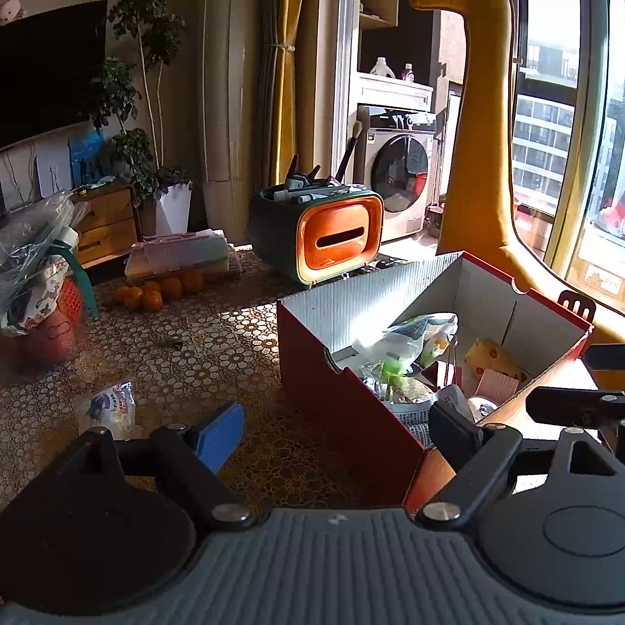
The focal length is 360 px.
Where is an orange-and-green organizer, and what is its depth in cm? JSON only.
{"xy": [335, 238], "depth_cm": 56.2}
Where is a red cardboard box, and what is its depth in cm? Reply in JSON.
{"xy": [436, 274], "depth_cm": 46.2}
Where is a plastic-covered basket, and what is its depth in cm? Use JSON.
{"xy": [28, 298], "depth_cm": 34.4}
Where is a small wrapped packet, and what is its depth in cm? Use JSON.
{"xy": [107, 408], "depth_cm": 29.0}
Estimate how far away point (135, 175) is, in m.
1.429
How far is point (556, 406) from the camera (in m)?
0.150
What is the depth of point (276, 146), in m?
1.529
